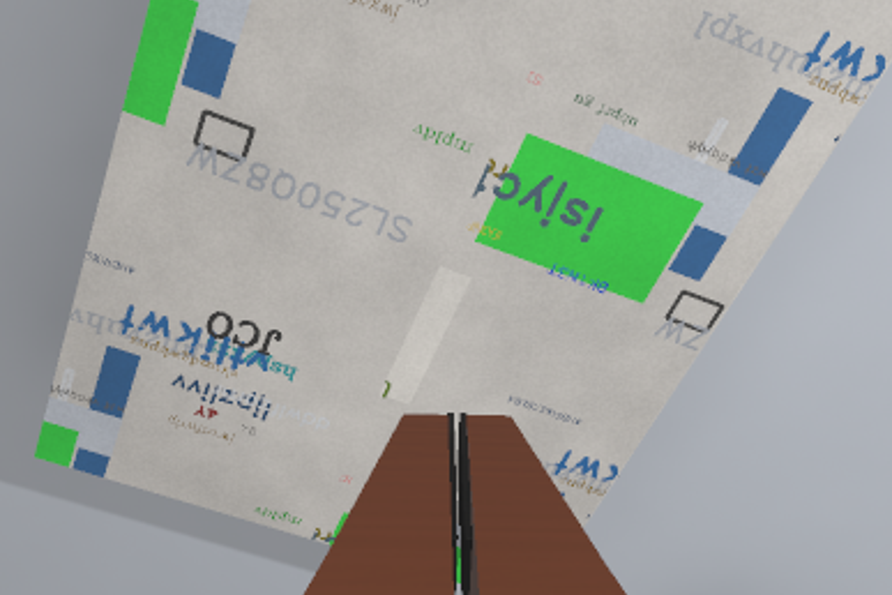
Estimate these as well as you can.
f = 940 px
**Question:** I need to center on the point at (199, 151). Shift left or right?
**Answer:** Left

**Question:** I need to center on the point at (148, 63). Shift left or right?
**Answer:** Left

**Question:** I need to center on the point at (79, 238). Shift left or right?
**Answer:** Left

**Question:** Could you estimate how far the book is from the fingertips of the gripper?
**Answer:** Roughly 3.1 inches

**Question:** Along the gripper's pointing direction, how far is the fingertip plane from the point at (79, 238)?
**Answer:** Roughly 4.0 inches

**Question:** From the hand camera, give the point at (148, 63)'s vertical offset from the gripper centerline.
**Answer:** 1.4 inches up

